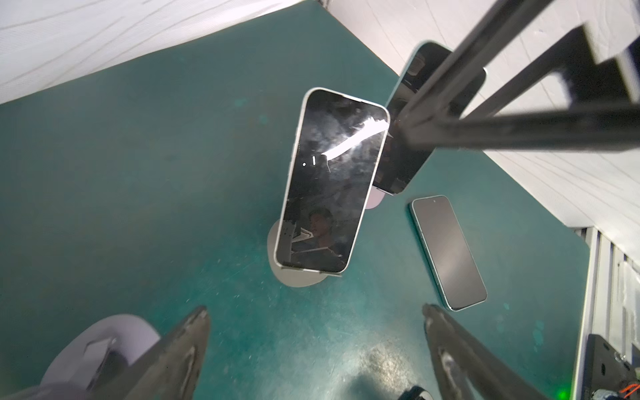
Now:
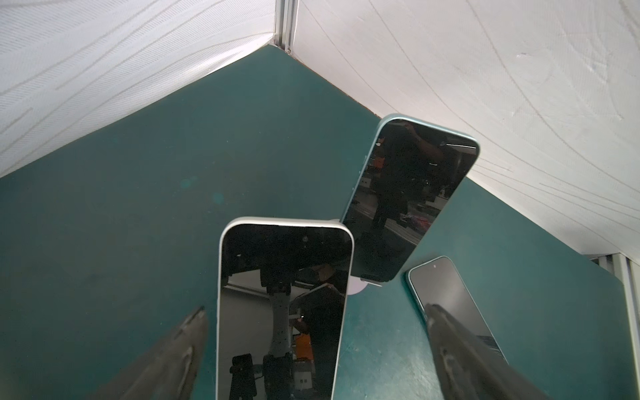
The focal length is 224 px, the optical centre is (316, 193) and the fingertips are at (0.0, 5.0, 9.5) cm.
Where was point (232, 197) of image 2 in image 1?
[275, 120]
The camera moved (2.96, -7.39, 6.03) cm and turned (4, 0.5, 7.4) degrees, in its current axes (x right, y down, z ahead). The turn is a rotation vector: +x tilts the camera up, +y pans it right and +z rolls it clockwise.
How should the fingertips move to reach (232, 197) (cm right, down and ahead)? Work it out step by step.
In image 1: (275, 120)
Lens distortion: small, but non-square pixels can throw off triangulation
Estimated depth ≈ 28.2 cm
Right of the camera = (x - centre x) × depth / focal length = (232 - 316) × 28.2 / 224 = -10.6 cm
Down from the camera = (y - centre y) × depth / focal length = (197 - 193) × 28.2 / 224 = 0.5 cm
Offset = (right, down, depth) - fingertips = (-10.6, 0.5, 28.2) - (0.0, 5.0, 9.5) = (-10.6, -4.5, 18.7) cm
Between the fingers? no
